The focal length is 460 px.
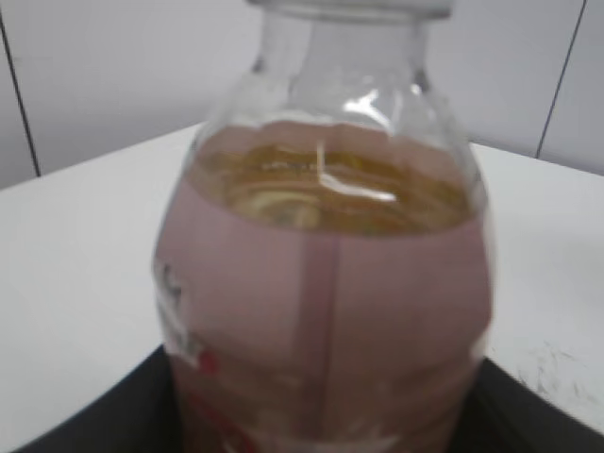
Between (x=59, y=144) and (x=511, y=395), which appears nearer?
(x=511, y=395)

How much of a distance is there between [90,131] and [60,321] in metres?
0.301

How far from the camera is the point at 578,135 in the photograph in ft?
1.631

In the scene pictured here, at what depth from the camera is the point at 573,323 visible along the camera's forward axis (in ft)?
0.916

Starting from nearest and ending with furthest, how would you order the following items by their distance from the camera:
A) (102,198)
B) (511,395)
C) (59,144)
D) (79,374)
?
(511,395), (79,374), (102,198), (59,144)

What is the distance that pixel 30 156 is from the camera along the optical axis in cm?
45.9

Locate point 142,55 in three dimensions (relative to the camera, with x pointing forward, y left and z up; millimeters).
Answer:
(513, 178, 174)

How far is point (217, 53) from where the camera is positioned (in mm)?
582

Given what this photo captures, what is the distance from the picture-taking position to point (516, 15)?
46.3 cm

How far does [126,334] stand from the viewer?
25.2cm

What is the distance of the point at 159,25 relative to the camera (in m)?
0.516

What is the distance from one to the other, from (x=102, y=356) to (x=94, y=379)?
1.4 cm

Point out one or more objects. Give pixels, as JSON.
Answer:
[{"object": "bottle", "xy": [326, 312]}]

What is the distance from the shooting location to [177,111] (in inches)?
22.38

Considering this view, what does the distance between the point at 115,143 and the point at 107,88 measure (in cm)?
6.2

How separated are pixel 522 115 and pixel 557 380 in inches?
13.58

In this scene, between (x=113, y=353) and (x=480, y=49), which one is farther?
(x=480, y=49)

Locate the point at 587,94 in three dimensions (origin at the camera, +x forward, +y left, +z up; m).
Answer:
(0.473, -0.286, 0.120)
